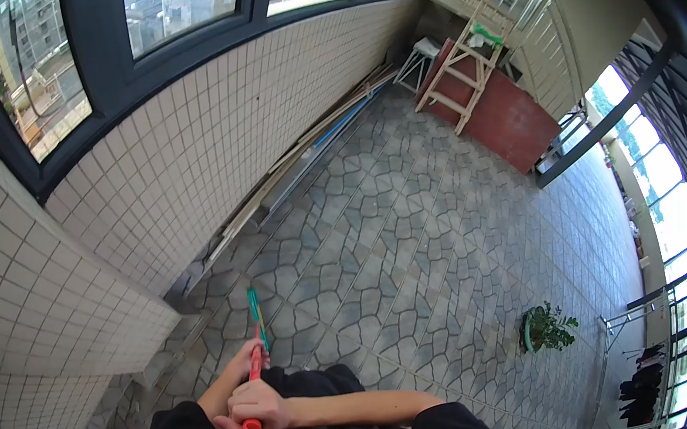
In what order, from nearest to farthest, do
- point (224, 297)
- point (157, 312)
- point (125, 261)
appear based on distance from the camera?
point (125, 261) → point (157, 312) → point (224, 297)

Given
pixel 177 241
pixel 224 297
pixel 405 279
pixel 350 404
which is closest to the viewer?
pixel 350 404

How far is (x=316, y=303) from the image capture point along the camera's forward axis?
1539mm

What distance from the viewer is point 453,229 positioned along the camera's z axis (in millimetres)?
2160

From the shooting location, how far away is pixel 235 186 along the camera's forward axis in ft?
4.74

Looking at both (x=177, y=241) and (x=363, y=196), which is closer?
(x=177, y=241)

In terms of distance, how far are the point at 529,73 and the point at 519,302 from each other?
8.306 ft

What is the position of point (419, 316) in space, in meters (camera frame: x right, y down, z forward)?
(0.531, 0.694, 1.697)

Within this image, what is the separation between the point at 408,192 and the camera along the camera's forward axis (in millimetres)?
2230

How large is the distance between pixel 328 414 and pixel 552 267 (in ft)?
10.89

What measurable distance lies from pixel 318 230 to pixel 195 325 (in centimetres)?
100.6

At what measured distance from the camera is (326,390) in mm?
477

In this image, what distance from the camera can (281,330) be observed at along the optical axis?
141.0 cm

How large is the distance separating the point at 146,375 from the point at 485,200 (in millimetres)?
3155

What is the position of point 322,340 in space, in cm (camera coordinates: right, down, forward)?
(-11.3, 73.7, 144.9)

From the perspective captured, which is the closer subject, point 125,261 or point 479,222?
point 125,261

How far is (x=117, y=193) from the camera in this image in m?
0.59

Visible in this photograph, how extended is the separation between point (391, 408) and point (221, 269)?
4.581 ft

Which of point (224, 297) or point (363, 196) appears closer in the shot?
point (224, 297)

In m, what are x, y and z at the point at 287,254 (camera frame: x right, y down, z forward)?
(-0.354, 0.251, 1.668)

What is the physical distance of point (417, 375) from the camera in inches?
57.64

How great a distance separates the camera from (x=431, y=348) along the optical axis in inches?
62.46

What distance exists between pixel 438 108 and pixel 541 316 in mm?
2559
